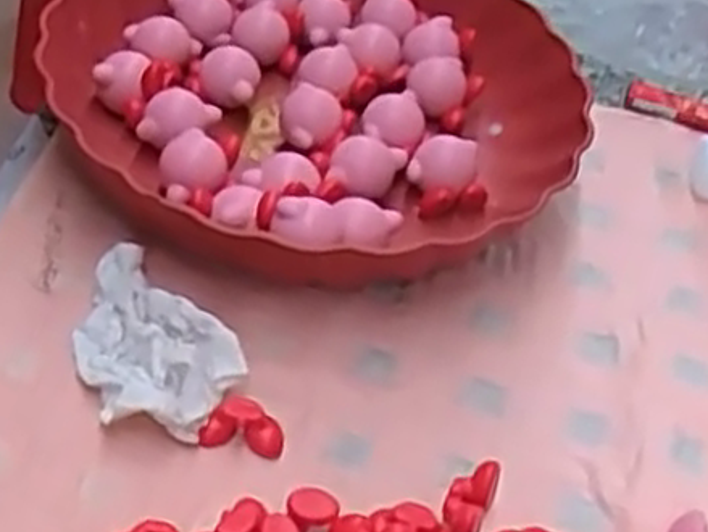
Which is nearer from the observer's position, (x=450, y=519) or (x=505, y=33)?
(x=450, y=519)

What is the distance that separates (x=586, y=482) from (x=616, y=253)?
12.9 cm

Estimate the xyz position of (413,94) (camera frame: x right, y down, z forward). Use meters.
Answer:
(0.029, -0.082, 0.556)

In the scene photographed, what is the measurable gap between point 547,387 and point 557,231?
9.3 cm

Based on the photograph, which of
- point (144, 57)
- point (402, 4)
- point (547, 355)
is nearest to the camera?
point (547, 355)

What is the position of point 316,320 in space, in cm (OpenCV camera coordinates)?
(-1.5, 2.2, 47.5)

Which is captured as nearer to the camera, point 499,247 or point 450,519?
point 450,519

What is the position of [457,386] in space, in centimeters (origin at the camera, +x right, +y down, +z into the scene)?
(4.0, 4.7, 46.1)

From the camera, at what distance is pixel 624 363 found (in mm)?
482

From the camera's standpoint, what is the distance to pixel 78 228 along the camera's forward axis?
0.479 meters

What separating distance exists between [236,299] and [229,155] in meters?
0.069

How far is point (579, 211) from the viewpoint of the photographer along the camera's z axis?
0.544 meters

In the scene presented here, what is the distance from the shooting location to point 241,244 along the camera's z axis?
436 mm

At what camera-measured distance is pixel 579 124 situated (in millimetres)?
524

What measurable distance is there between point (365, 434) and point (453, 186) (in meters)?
0.133

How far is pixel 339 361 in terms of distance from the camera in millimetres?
461

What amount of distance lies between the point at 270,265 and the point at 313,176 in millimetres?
64

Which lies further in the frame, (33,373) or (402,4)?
(402,4)

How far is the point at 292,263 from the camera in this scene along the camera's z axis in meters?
0.440

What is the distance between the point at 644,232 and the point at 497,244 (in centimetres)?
7.3

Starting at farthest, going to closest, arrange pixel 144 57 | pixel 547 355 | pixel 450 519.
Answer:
pixel 144 57
pixel 547 355
pixel 450 519

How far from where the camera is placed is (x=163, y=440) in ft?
1.366

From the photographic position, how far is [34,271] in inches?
18.26
